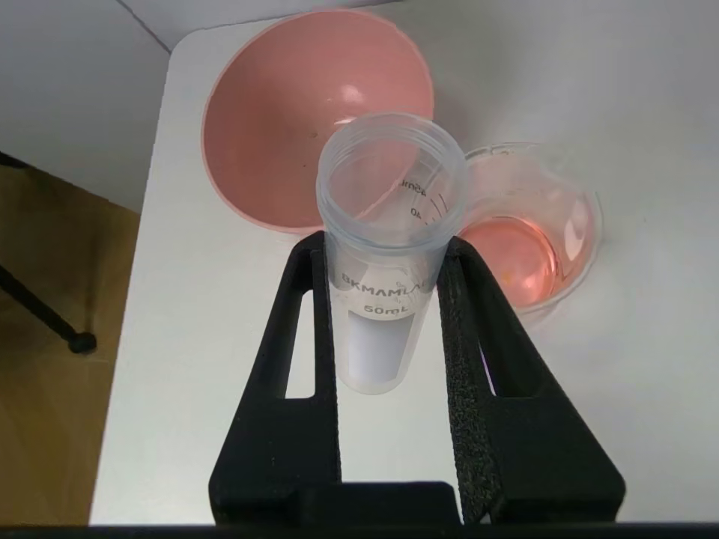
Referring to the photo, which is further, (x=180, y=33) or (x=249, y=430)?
(x=180, y=33)

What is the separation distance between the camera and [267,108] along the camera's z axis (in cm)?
34.7

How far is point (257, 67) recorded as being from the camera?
1.072ft

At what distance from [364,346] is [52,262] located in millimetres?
1531

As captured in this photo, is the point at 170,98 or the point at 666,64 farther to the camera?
the point at 170,98

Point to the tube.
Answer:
(386, 188)

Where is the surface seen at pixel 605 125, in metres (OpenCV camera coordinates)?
(0.163, -0.096, 0.323)

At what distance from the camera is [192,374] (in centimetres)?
36.4

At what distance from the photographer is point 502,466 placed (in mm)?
69

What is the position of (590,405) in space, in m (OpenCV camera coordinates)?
(0.138, 0.081, 0.293)

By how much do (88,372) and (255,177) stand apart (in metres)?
1.187

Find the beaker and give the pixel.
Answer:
[544,224]

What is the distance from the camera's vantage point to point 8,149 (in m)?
0.708

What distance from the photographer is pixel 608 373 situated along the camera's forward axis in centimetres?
29.4

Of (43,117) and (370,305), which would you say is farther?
(43,117)

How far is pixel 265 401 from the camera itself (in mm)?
79

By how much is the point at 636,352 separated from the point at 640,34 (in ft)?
0.701

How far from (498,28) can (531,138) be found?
0.092 meters

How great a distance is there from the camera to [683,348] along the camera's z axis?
0.286m
